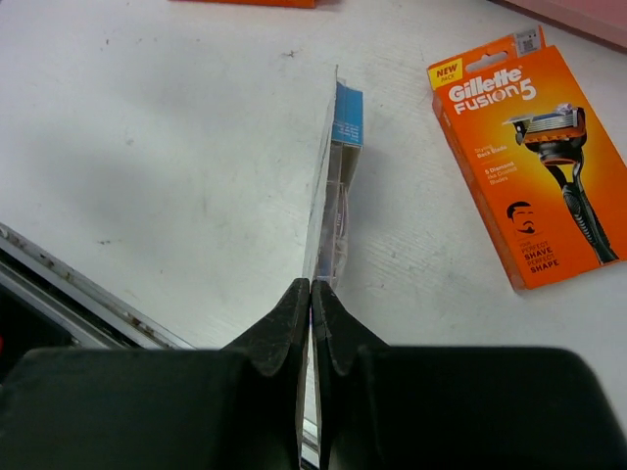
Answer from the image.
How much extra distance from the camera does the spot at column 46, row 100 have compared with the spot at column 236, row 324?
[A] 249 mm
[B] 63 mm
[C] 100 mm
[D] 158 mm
C

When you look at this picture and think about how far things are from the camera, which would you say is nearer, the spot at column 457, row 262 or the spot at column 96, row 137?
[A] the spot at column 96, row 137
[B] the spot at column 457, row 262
B

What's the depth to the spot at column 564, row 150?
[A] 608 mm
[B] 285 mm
B

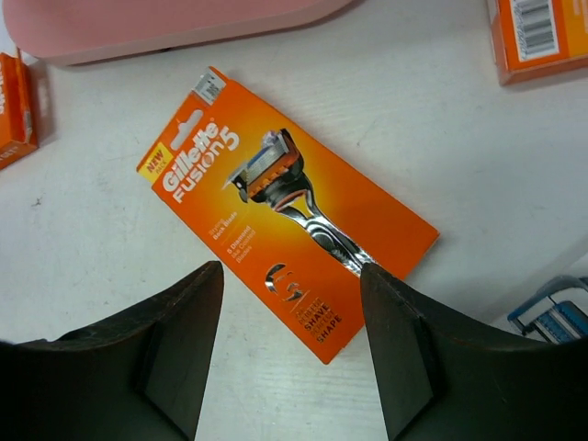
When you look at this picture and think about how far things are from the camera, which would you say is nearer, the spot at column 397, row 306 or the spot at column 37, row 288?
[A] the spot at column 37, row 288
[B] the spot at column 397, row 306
B

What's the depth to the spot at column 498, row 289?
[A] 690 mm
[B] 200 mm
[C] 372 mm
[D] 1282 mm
B

